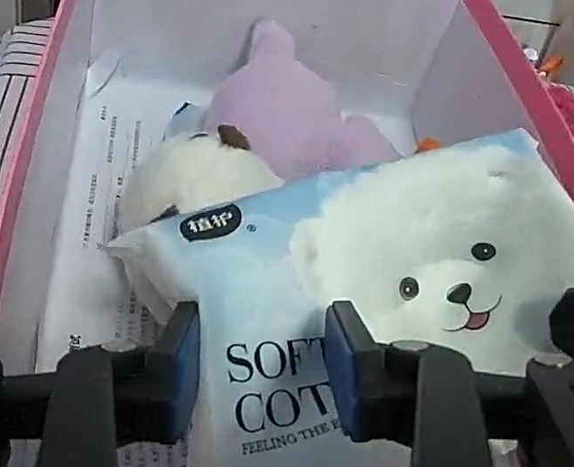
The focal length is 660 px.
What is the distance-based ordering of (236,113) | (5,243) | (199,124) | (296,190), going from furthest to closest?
(199,124)
(236,113)
(296,190)
(5,243)

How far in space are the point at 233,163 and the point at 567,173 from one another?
134 mm

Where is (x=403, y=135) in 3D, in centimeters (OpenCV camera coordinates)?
(7.1, -5.9, 39.2)

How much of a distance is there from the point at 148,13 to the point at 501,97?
0.612 ft

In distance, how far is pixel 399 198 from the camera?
0.190 m

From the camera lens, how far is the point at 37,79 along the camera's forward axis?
194 millimetres

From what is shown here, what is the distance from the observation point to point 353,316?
0.146 m

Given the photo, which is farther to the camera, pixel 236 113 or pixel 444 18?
pixel 444 18

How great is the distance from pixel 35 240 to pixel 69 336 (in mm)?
55

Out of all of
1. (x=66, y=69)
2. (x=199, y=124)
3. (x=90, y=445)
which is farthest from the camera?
(x=199, y=124)

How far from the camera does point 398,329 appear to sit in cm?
17.6

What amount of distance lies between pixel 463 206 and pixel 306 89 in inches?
5.59

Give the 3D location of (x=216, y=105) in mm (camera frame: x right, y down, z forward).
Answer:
(-33, -60, 303)

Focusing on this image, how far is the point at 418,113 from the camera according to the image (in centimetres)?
38.5

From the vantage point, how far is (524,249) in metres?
0.181

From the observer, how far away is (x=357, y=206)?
0.616 feet

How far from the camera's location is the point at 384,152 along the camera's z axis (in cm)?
31.7

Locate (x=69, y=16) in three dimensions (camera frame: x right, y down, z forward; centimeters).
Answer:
(-8.7, -8.5, 24.1)

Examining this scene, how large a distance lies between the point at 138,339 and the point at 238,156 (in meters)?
0.089

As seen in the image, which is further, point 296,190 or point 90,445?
point 296,190

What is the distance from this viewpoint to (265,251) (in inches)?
6.93

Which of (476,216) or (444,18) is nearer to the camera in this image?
(476,216)
